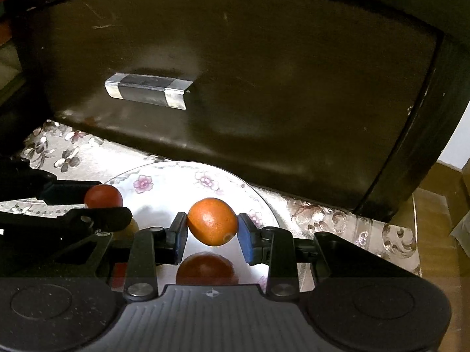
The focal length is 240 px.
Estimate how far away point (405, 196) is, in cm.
17.8
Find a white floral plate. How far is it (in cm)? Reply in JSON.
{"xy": [156, 191], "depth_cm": 22.8}
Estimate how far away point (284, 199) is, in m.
0.22
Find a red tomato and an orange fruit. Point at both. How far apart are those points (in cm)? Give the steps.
Red tomato: pixel (101, 195), depth: about 15.5 cm
Orange fruit: pixel (213, 222), depth: about 12.6 cm
Difference across the image: about 7.8 cm
Depth difference = 15.5 - 12.6 = 2.9 cm
Straight-line distance = sqrt(difference across the image^2 + depth difference^2) = sqrt(7.8^2 + 2.9^2) = 8.3 cm
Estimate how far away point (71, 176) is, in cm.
26.0
